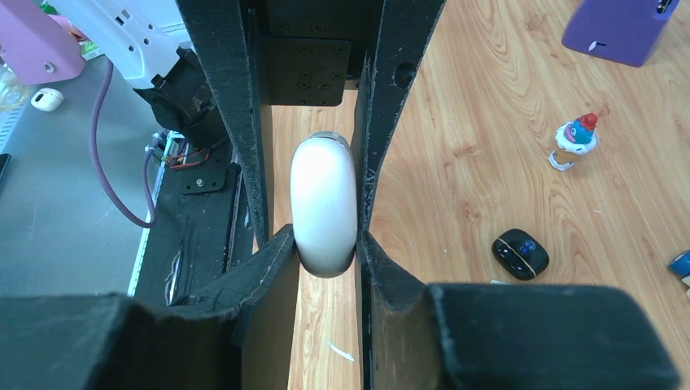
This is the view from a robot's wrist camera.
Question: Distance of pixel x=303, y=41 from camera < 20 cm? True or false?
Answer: true

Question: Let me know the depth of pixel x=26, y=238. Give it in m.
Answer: The depth is 0.524 m.

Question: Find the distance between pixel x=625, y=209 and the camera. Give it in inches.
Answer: 15.2 in or so.

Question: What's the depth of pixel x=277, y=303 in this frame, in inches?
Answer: Depth: 3.5 in.

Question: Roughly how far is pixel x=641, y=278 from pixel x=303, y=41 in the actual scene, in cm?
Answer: That's roughly 41.1 cm.

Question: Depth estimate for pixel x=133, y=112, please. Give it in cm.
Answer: Close to 61.0 cm.

